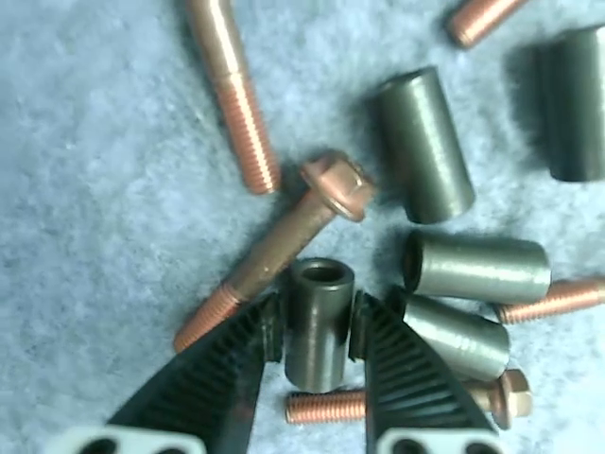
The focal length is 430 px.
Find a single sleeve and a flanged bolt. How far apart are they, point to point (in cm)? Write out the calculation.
Single sleeve: pixel (320, 355), depth ≈ 11.4 cm
Flanged bolt: pixel (302, 228), depth ≈ 10.7 cm
Gap in the image plane ≈ 3.4 cm
Depth gap = 11.4 - 10.7 = 0.7 cm
Straight-line distance = √(gap in the image plane² + depth gap²) = √(3.4² + 0.7²) = 3.5 cm
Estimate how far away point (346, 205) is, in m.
0.101
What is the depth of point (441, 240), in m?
0.113
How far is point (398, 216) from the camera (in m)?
0.119
